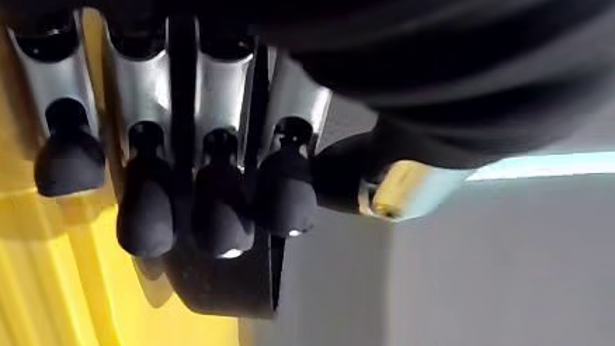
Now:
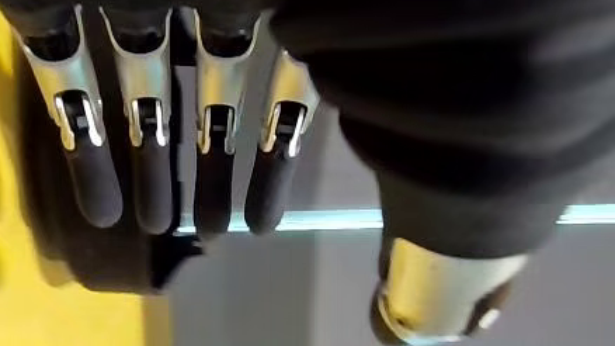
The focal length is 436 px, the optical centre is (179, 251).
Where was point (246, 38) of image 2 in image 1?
on the gripper
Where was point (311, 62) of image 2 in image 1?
on the gripper
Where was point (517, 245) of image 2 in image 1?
on the gripper
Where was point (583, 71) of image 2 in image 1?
on the gripper
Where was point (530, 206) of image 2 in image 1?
on the gripper
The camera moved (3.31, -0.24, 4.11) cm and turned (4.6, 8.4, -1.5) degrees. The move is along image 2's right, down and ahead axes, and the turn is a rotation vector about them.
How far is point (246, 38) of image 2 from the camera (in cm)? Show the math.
Match in image 1: it moves with the camera, so can't triangulate
Depth by eye ~ 10.6 cm
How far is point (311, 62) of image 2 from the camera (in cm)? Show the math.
Match in image 1: it moves with the camera, so can't triangulate
Depth by eye ~ 6.7 cm
